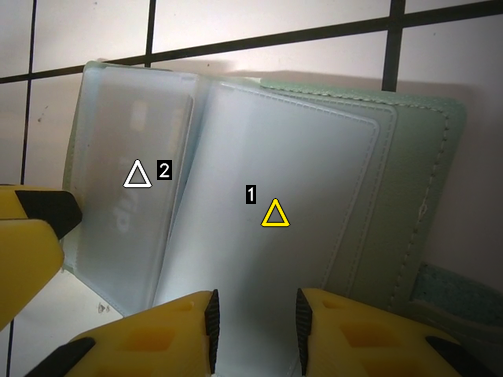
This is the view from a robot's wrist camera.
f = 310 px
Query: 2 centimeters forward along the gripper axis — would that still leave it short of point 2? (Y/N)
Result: Y.
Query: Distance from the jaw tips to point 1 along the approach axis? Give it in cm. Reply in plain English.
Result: I'd say 1.4 centimeters.
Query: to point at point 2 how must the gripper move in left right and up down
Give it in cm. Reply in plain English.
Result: Just 4.7 centimeters left and 2.5 centimeters up.
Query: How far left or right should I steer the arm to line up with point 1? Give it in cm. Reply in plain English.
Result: Estimate: 0.5 centimeters right.
